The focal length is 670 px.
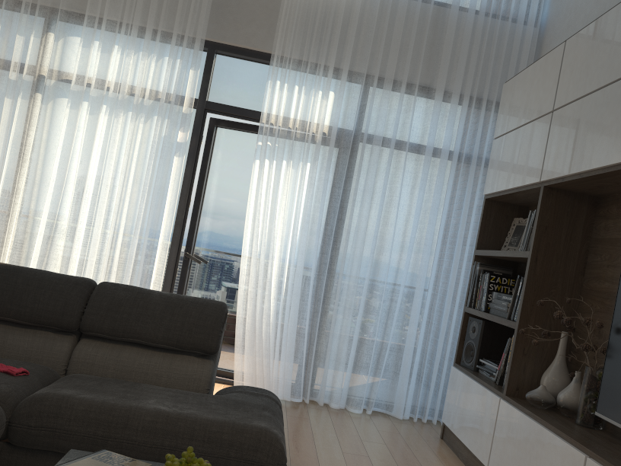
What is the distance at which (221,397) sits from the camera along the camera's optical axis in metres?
2.91

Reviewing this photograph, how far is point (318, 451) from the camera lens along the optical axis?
3768 millimetres

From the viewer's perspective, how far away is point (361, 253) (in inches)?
191

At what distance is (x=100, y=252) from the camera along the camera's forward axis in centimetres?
488

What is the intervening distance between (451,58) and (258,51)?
1.45 metres

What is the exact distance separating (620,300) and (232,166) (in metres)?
3.19

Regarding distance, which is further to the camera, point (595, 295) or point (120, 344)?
point (595, 295)

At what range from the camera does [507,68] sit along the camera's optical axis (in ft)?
16.6

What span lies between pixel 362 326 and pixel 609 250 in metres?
2.02

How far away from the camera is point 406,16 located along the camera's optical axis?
5029mm

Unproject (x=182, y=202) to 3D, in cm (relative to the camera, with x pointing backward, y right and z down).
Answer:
(-505, -95, -23)

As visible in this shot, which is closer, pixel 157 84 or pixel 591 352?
pixel 591 352

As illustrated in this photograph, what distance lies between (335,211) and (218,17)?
167cm

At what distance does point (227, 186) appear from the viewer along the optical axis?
5.29 metres

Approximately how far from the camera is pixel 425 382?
198 inches

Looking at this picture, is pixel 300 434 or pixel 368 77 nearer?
pixel 300 434

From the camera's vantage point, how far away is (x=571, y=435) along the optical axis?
283 cm

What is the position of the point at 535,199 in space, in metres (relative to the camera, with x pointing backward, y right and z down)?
(-4.19, 1.41, -0.21)

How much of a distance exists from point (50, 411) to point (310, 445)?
1791mm

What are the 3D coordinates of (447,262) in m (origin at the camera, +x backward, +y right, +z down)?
(-5.04, 1.03, 0.22)

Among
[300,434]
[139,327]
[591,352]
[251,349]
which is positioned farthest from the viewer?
[251,349]

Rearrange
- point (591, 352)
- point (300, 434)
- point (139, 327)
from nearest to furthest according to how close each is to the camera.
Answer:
1. point (139, 327)
2. point (591, 352)
3. point (300, 434)

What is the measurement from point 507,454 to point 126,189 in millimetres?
3154
